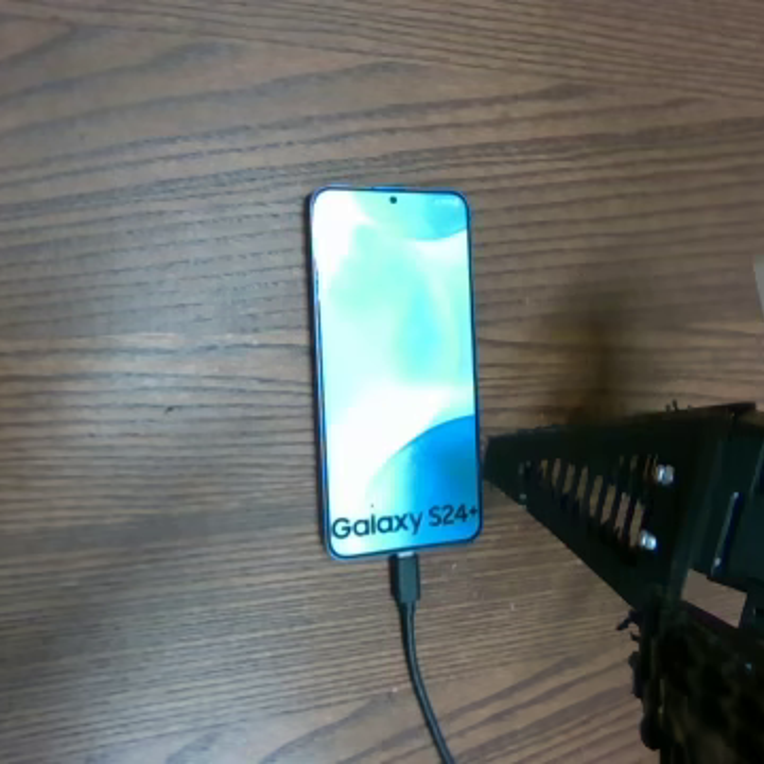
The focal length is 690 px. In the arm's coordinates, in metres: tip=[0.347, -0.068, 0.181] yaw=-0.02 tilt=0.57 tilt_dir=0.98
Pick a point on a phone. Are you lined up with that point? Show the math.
Phone: pixel (391, 285)
Where the gripper would land: (156, 473)
Offset right in the picture ~ 0.096 m
Offset up in the picture ~ 0.079 m
Picture right, in the arm's axes = (cos(yaw), sin(yaw)) = (cos(-0.02), sin(-0.02)) = (1.000, -0.020)
Picture up, in the arm's axes = (-sin(yaw), cos(yaw)) = (0.020, 1.000)
Move = offset right * picture right + offset up * picture up = 0.096 * (1.000, -0.020) + 0.079 * (0.020, 1.000) = (0.098, 0.077) m
Target = tip + move = (0.347, -0.068) + (0.098, 0.077) = (0.445, 0.009) m
Distance to move = sqrt(0.098**2 + 0.077**2) = 0.125 m
Lined up (within 0.02 m)? 0.125 >= 0.02, so no
